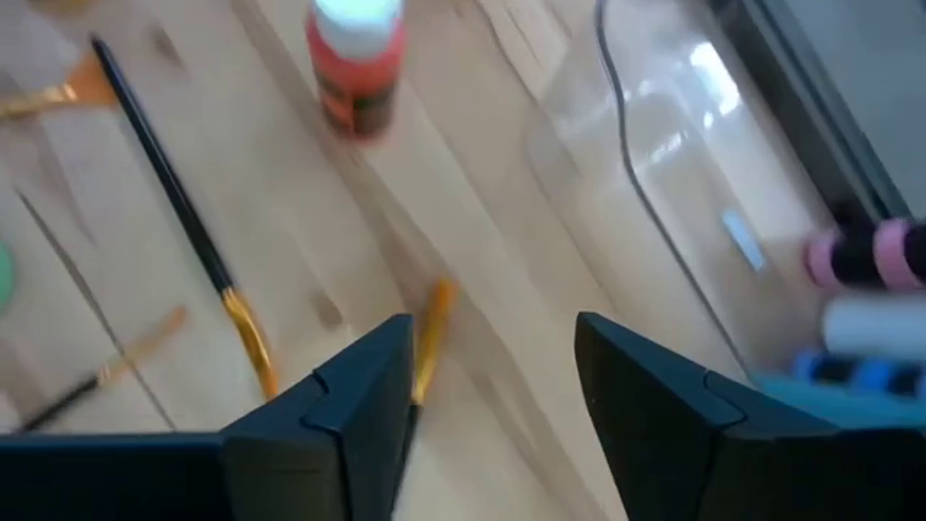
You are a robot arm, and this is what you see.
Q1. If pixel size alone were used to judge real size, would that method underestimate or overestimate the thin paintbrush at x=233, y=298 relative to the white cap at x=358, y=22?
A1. underestimate

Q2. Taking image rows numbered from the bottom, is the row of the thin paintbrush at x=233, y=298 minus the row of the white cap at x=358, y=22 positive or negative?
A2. negative

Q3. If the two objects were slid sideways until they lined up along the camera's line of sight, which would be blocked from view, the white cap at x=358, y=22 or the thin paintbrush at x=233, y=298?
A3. the thin paintbrush

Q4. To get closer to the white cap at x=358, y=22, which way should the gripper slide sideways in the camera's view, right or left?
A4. left

